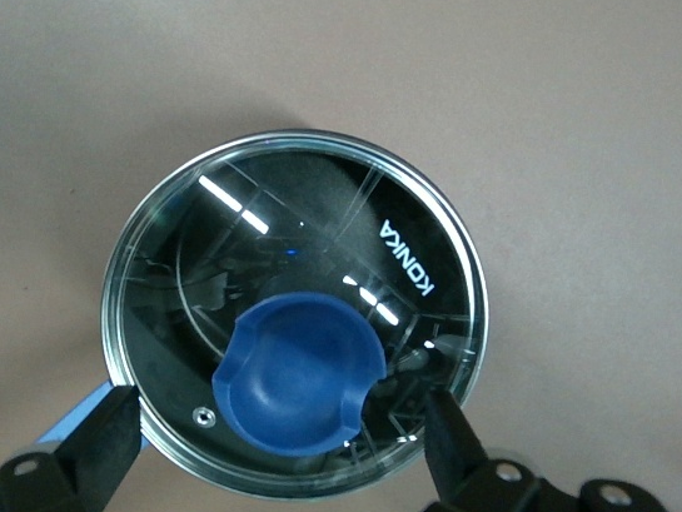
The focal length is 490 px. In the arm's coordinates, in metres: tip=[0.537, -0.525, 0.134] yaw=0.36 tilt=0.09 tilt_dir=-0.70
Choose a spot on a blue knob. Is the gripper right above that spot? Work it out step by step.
Blue knob: at (300, 367)
Going straight down, the gripper lands at: (284, 403)
Gap right in the image ~ 0.006 m
Gap up in the image ~ 0.013 m
Image right, in the arm's axes = (cos(yaw), sin(yaw)) = (cos(0.36), sin(0.36)) = (0.936, 0.352)
Image up, in the arm's axes = (-sin(yaw), cos(yaw)) = (-0.352, 0.936)
Move = gap right * image right + gap up * image up = 0.006 * (0.936, 0.352) + 0.013 * (-0.352, 0.936) = (0.001, 0.014) m
Goal = tip + move = (0.537, -0.525) + (0.001, 0.014) = (0.538, -0.511) m
Length of the move = sqrt(0.001**2 + 0.014**2) = 0.014 m
Lined up (within 0.02 m)? 0.014 < 0.02, so yes
